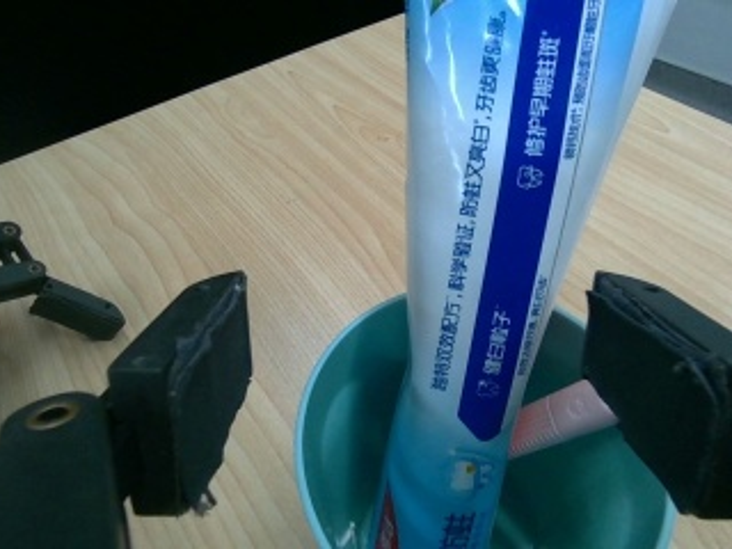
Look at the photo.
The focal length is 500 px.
Okay, the tube at pixel x=508, y=207 versus the cup at pixel x=332, y=401: which one's closer to the camera? -> The tube
Depth to point x=72, y=223, please. I need it in cm. Round it. -> Roughly 33 centimeters
Estimate the extra distance from the camera to point x=156, y=60 compared with point x=515, y=309. I need it in cm. Round it. -> Roughly 45 centimeters
